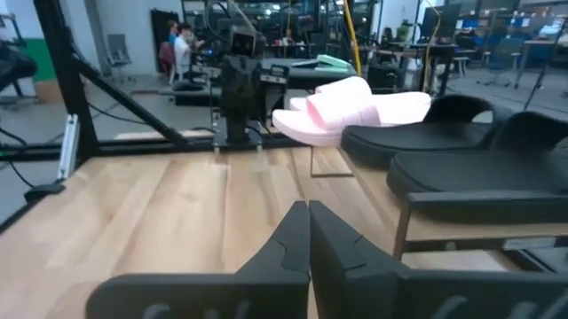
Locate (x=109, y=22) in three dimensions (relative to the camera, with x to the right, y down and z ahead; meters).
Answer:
(-3.111, -2.504, 5.140)

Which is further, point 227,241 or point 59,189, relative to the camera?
point 59,189

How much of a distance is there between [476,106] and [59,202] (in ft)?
2.215

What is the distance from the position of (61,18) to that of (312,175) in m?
0.612

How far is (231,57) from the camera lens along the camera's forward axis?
509 millimetres

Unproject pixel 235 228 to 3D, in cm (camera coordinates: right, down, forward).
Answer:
(-7.1, 10.5, 44.7)

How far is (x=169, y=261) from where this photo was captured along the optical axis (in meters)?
0.381

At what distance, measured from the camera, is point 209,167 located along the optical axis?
643 millimetres

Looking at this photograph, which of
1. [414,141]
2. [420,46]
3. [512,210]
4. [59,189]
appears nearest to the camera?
[512,210]

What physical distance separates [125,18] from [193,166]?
227.79 inches

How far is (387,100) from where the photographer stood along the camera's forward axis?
1.585 feet

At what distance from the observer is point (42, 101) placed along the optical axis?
4.712 m

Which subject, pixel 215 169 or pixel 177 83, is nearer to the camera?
pixel 215 169

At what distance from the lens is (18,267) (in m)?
0.371

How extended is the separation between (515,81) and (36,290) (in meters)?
6.340

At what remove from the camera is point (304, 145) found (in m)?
0.763

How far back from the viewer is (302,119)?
39.0cm
